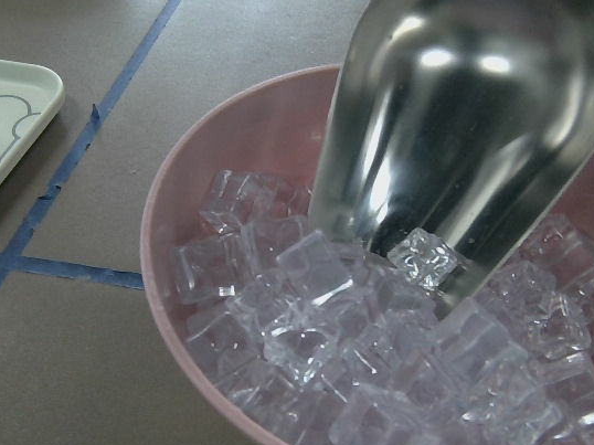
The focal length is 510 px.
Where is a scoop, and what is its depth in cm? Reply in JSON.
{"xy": [471, 107], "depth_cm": 19.0}
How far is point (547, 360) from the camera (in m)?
0.20
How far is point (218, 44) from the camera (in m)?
0.42
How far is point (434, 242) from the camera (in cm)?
20.9
